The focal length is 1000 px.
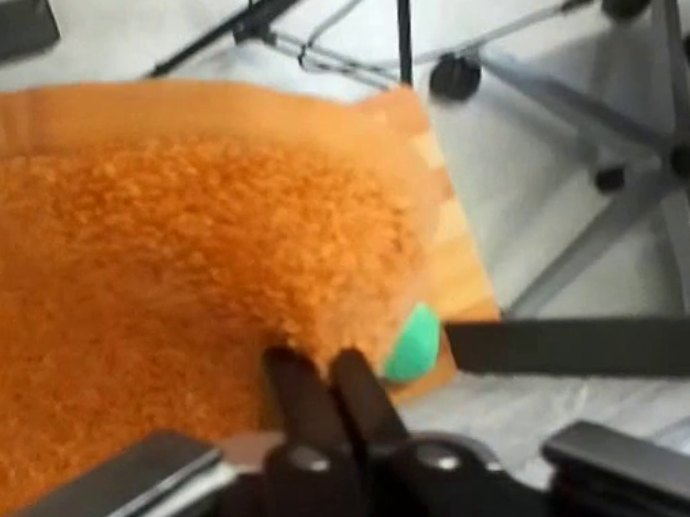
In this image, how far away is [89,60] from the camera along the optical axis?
132.3 centimetres

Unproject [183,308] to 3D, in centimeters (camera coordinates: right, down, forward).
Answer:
(-2.8, 0.9, 17.1)

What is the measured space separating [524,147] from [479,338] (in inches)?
31.62

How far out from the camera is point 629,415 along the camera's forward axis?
2.025ft

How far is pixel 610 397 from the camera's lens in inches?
26.07

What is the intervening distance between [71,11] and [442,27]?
0.574 metres

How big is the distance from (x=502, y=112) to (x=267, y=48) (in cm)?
37.9

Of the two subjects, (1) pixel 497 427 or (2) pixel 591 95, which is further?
(2) pixel 591 95

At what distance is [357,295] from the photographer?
0.174 metres

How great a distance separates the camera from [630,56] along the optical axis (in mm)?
1710

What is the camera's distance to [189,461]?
11.8cm

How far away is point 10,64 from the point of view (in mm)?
1270

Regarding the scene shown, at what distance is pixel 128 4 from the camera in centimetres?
135.9

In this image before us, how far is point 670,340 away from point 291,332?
533 mm

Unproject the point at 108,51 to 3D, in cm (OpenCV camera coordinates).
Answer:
(-32.1, -28.3, 133.8)

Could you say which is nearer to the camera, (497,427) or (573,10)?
(497,427)
